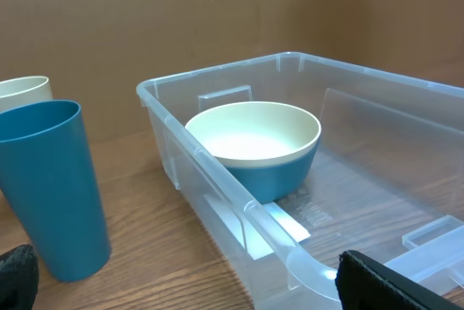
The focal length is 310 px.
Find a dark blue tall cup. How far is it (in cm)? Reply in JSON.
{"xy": [30, 142], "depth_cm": 22.9}
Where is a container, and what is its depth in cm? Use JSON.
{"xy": [390, 199], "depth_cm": 36.3}
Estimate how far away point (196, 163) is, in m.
0.247
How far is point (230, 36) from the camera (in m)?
0.606
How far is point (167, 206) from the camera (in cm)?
40.5
